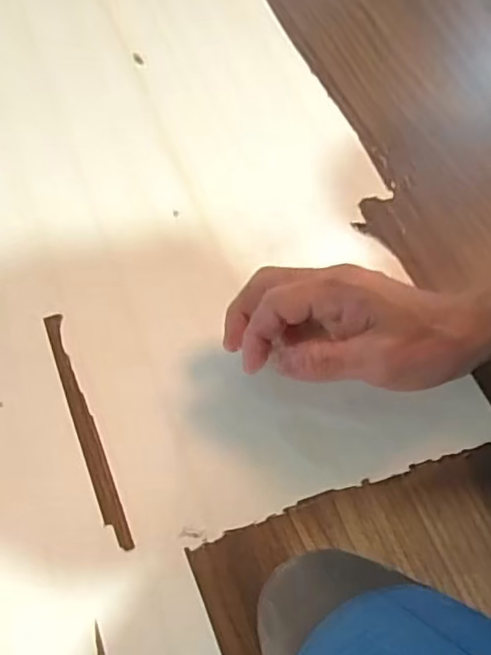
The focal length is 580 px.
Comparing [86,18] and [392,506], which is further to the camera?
[86,18]

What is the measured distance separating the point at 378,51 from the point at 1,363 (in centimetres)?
41.3

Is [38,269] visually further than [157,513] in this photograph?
Yes

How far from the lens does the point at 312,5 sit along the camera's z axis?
595 millimetres

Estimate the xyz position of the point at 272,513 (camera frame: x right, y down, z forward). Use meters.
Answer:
(0.015, 0.107, 0.309)

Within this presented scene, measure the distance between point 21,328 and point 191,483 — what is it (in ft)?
0.524

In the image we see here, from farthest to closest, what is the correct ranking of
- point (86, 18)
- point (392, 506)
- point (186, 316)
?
point (86, 18) → point (186, 316) → point (392, 506)

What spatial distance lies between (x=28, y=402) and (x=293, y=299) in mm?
176

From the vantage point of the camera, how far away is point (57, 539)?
0.304 meters

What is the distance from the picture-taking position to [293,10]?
582 mm

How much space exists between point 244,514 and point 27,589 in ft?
0.406

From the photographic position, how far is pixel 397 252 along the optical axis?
42.1 cm

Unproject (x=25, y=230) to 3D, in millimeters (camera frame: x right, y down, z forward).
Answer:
(-158, -60, 451)

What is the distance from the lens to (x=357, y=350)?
1.004ft

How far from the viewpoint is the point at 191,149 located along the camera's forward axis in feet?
1.828

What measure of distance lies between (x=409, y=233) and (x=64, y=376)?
256mm

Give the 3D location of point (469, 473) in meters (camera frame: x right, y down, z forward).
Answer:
(0.130, 0.087, 0.319)

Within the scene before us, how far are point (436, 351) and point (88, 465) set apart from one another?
20.5cm

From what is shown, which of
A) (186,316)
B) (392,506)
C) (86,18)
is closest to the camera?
(392,506)

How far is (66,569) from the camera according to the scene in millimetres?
294

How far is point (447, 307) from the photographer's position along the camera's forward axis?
31.8 centimetres

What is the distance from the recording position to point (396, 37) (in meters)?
0.587
